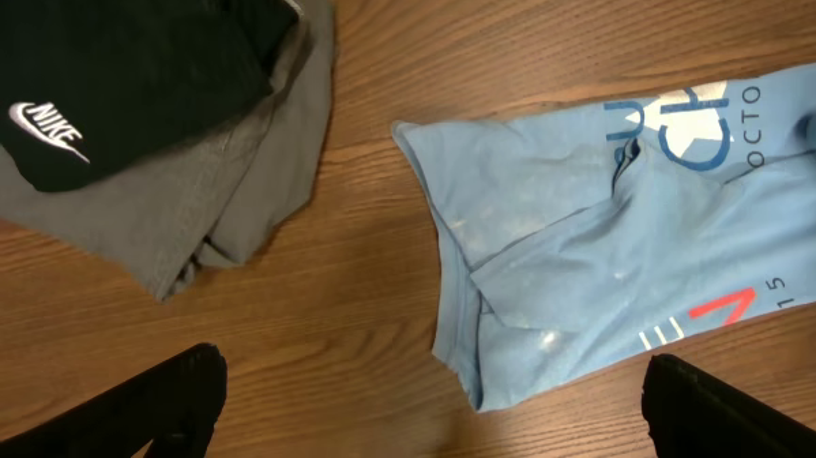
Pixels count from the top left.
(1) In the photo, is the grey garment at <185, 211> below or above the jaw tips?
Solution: above
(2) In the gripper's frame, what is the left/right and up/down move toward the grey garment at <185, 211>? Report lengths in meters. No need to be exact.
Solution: 0.17 to the left, then 0.06 down
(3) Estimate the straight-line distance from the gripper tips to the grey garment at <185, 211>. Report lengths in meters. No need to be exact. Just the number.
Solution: 0.28
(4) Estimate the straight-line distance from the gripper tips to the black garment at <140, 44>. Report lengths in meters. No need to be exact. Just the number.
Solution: 0.27
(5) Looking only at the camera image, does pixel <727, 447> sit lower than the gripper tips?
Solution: yes
